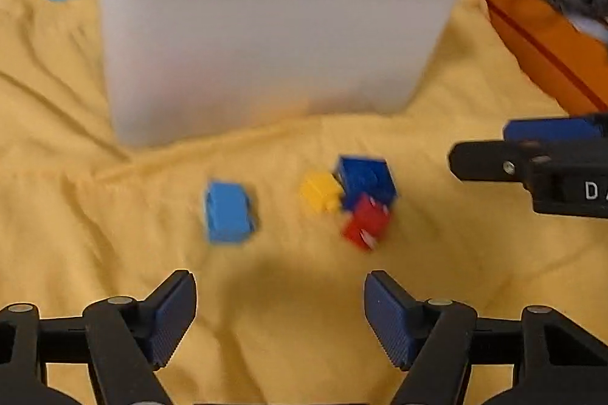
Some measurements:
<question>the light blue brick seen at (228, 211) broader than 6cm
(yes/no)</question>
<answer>no</answer>
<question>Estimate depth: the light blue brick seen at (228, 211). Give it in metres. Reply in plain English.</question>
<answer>In camera coordinates, the light blue brick seen at (228, 211) has a depth of 0.227m.</answer>
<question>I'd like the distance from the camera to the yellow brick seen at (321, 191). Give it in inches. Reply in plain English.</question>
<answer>The yellow brick seen at (321, 191) appears at a camera distance of 9.8in.</answer>
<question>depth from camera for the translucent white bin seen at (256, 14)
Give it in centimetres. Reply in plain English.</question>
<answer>From the lens, the translucent white bin seen at (256, 14) is about 23.3cm away.</answer>
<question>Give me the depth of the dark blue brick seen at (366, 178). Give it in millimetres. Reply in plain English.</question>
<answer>The distance from the camera to the dark blue brick seen at (366, 178) is 258mm.</answer>
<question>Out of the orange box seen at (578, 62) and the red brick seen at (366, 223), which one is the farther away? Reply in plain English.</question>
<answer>Between the orange box seen at (578, 62) and the red brick seen at (366, 223), the object deeper in the scene is the orange box.</answer>
